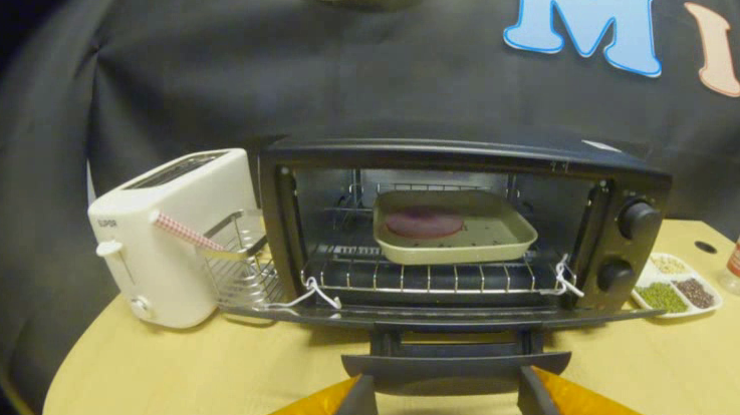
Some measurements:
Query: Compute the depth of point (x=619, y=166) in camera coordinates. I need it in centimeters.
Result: about 20.0cm
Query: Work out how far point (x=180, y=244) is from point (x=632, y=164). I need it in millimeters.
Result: about 437mm
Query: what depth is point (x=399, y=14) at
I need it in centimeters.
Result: about 45.8cm
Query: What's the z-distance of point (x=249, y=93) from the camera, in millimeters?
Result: about 536mm
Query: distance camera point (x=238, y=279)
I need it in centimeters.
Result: about 31.9cm
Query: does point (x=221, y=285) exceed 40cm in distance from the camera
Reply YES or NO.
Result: NO
